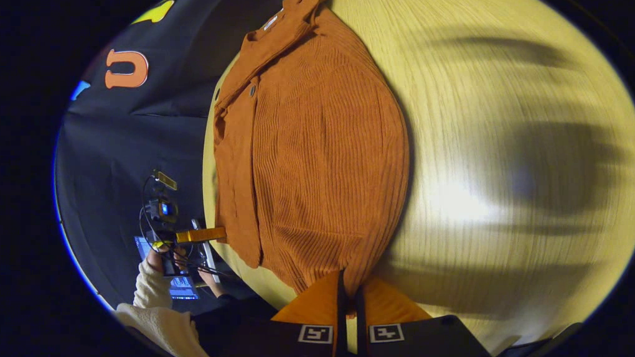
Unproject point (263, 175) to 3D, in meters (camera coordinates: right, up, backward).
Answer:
(-0.066, 0.004, -0.236)

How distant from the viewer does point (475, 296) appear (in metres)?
0.070

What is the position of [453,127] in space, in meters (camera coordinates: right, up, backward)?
(0.074, 0.034, -0.090)

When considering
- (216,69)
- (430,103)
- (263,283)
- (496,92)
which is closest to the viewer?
(496,92)

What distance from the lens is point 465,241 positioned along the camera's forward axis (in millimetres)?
83

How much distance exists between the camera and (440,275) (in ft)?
0.299

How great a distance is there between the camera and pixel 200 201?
1.204 metres

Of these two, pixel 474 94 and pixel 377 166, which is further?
pixel 377 166

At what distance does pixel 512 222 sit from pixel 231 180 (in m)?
0.384

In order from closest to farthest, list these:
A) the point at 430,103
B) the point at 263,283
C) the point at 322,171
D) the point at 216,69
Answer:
the point at 430,103 → the point at 322,171 → the point at 263,283 → the point at 216,69

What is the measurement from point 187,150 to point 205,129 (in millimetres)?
169

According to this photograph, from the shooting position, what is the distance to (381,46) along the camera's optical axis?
0.405 feet

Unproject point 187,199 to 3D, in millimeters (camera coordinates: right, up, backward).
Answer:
(-894, -150, -1147)

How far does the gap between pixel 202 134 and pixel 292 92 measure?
1012 mm

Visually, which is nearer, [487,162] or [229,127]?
[487,162]

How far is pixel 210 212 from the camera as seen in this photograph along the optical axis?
0.636 m

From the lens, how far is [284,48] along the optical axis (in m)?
0.220

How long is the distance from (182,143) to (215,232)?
0.823 m

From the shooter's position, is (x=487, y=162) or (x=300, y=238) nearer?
(x=487, y=162)

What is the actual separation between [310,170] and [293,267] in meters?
0.105

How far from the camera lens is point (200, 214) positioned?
1194 mm

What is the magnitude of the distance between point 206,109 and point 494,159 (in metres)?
1.186

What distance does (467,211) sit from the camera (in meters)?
0.084
